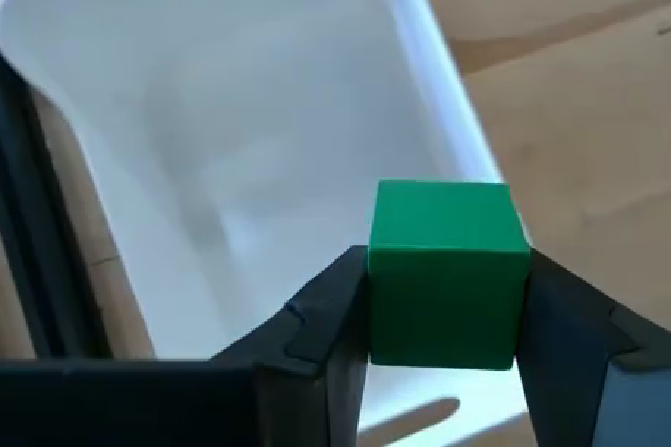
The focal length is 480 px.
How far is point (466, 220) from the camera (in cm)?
9.4
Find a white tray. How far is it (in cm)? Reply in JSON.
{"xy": [262, 139], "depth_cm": 23.4}
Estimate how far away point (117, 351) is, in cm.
22.5
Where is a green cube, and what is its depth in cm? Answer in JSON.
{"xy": [447, 268], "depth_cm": 8.8}
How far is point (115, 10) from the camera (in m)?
0.183
